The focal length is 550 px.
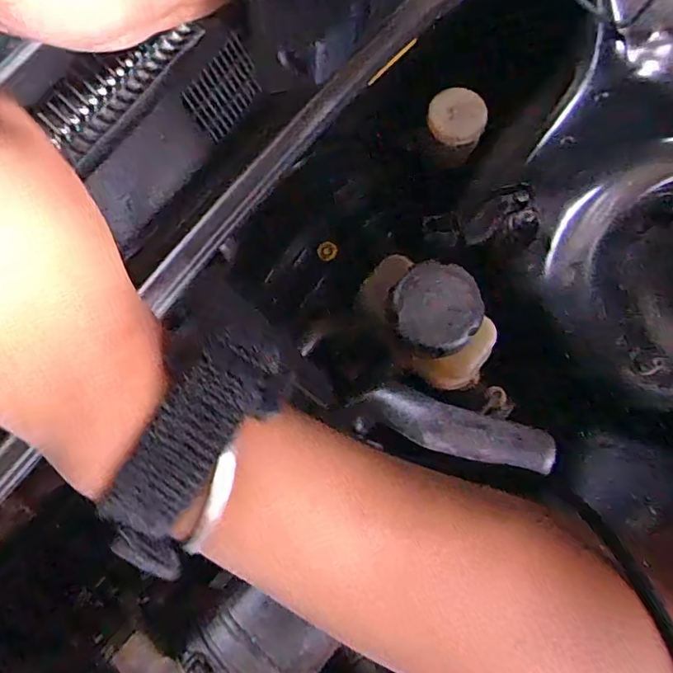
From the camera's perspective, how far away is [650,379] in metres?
0.370

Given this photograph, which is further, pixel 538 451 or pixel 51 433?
pixel 538 451

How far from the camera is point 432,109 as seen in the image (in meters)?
0.446

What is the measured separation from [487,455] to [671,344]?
0.146 m

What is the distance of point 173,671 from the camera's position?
12.30 inches

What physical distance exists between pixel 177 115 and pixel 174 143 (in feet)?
0.053

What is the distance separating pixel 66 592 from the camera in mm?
441

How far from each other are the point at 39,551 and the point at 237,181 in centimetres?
38.4

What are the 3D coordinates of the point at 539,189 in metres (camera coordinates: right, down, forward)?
(0.158, -0.114, 0.426)

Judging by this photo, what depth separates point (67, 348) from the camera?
13.6 cm

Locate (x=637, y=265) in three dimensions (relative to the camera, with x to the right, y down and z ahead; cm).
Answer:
(20.3, -4.8, 37.0)

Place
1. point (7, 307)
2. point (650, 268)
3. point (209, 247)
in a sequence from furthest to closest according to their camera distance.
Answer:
point (650, 268), point (209, 247), point (7, 307)

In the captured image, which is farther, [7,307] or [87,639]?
[87,639]

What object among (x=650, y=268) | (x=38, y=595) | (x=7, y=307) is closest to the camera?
(x=7, y=307)

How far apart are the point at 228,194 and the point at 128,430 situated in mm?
212

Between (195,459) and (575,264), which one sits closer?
(195,459)

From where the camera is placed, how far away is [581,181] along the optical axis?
416 millimetres

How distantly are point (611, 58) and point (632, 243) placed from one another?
15.8cm

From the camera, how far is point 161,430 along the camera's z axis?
14.0cm

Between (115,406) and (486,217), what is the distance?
0.358m

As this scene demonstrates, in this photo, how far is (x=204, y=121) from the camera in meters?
0.324

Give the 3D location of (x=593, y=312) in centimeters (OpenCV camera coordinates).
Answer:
(17.7, -1.7, 37.7)

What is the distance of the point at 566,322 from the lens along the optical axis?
38.8cm
